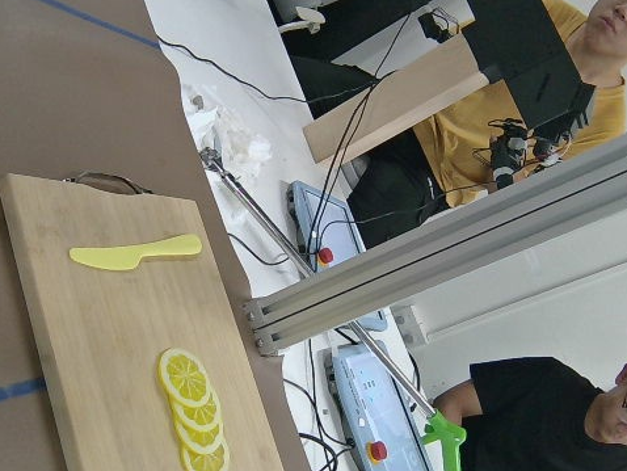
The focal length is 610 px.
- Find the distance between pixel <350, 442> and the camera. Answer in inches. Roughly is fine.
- Approximately 39 in.
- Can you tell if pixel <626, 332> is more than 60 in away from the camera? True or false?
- true
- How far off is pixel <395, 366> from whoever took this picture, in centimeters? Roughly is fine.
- The depth is 108 cm.
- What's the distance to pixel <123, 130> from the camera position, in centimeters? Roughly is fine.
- That's 66 cm.
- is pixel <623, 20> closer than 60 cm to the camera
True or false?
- false
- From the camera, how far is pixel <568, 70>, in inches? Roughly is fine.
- Estimated at 45 in.
